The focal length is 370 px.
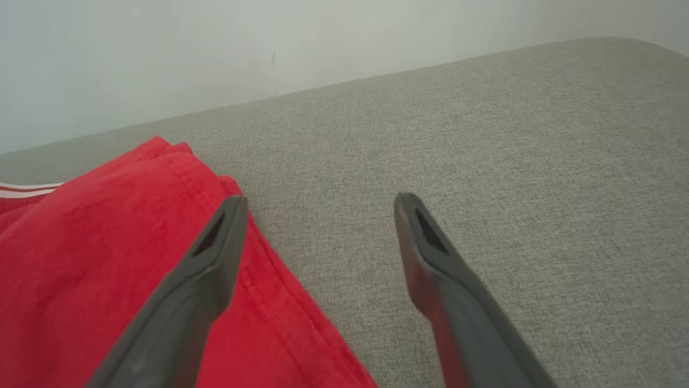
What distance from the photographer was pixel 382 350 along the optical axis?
168mm

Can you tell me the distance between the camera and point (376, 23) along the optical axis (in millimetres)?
498

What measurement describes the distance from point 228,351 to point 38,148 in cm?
41.6

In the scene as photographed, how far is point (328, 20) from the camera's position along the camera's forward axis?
0.49 m

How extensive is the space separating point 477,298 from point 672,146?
0.789 ft

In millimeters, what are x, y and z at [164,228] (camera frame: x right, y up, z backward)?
(-91, -17, -186)

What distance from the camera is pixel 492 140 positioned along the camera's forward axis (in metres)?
0.26

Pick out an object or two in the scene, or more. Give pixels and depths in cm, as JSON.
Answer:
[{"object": "red hem", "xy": [293, 306], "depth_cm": 18.5}]

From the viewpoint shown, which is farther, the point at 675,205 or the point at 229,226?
the point at 675,205

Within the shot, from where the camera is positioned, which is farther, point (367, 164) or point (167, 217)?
point (367, 164)

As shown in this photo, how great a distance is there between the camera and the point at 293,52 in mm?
518

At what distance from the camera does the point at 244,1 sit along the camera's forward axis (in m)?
0.47

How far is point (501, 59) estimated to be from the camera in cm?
38.2

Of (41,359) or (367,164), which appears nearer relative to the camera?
(41,359)

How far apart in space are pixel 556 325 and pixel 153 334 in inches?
6.35

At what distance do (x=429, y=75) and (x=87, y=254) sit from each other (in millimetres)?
328

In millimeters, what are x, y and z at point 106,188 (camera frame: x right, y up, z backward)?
(-122, 3, -184)

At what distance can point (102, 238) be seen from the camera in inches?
6.98
